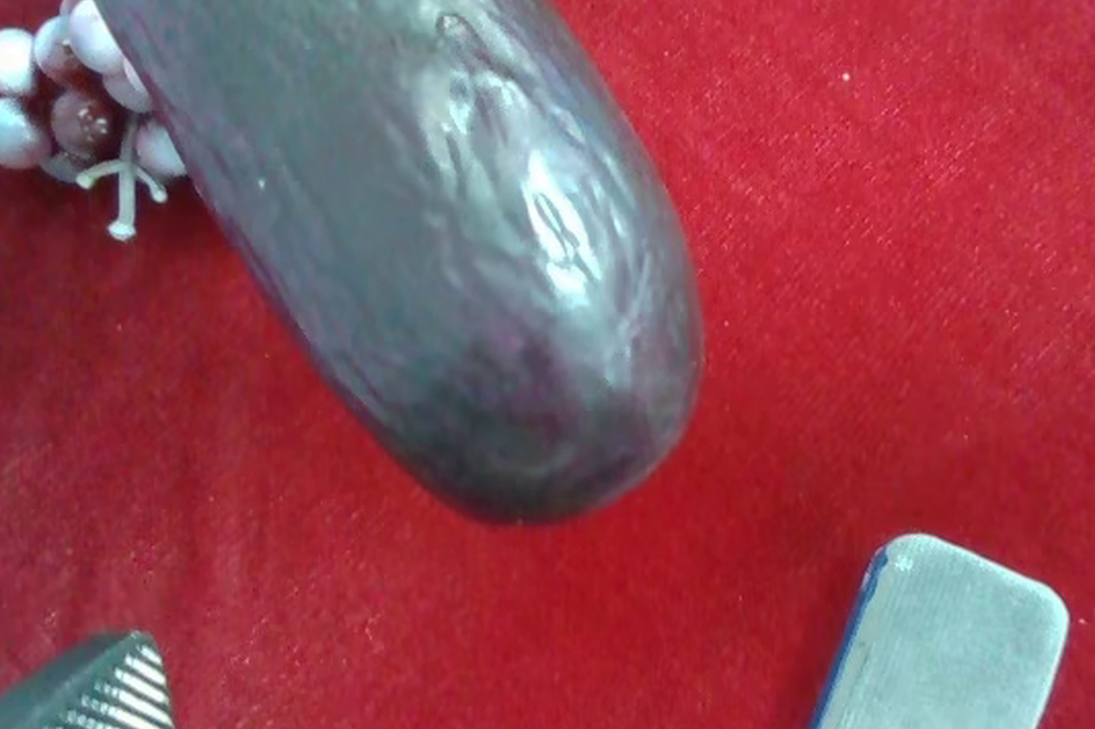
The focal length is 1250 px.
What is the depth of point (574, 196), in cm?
12.3
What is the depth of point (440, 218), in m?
0.120
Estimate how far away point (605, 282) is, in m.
0.124
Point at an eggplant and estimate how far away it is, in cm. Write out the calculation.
Pixel: (426, 173)
Edges: (248, 263), (582, 50)
Size in the image = sqrt((582 - 248)**2 + (263 - 50)**2) = 396 px
Physical size ~ 4.1 cm
Distance from the camera = focal length * physical size / size in the image = 1250 * 4.1 / 396 = 12.9 cm
